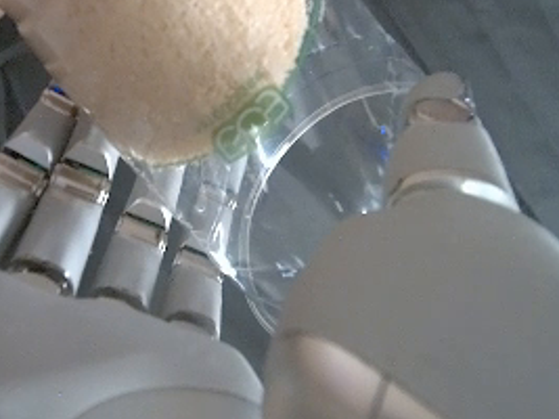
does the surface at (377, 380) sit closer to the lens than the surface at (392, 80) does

yep

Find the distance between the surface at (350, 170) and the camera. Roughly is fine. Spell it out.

eleven centimetres

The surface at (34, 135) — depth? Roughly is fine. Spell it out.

eleven centimetres

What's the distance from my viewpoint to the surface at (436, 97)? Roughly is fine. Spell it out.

eleven centimetres

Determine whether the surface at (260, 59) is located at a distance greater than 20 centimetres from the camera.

nope

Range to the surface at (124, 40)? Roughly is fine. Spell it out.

nine centimetres

